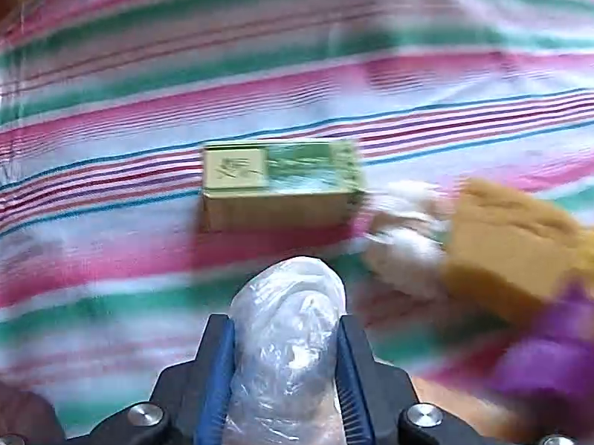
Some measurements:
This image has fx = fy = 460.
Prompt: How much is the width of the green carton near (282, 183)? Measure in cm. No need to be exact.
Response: 4 cm.

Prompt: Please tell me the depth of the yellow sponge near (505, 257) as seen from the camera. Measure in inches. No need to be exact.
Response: 7 in.

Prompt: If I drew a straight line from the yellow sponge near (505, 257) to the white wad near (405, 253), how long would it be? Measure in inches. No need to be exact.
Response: 2 in.

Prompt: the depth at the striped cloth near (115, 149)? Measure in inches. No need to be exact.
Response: 9 in.

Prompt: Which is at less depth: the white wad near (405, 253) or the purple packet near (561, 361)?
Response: The purple packet.

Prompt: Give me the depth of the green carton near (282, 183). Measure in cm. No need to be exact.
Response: 19 cm.

